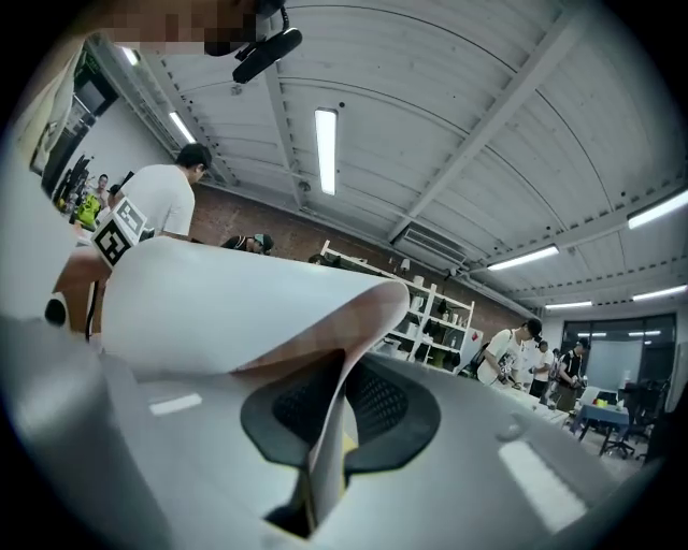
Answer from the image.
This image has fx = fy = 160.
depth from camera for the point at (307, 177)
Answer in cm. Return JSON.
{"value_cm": 226.3}
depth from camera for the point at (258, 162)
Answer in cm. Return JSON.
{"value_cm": 239.6}
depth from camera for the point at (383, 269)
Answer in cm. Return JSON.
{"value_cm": 322.5}
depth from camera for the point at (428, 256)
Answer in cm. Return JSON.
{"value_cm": 294.8}
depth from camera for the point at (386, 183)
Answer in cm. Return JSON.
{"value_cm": 208.2}
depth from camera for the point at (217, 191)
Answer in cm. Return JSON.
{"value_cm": 320.7}
